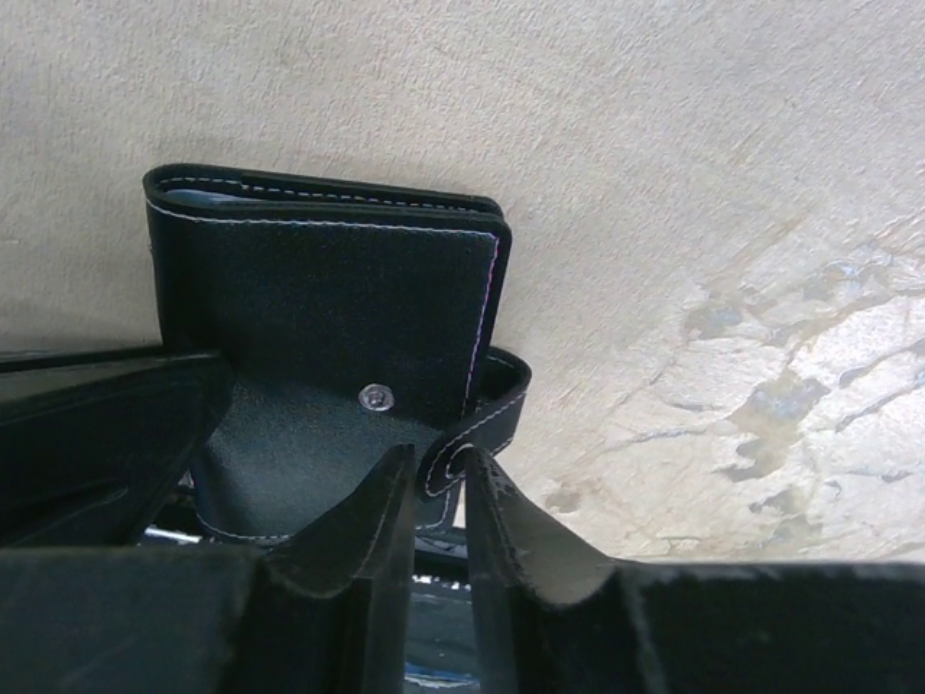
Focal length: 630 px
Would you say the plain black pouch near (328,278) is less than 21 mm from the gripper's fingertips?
No
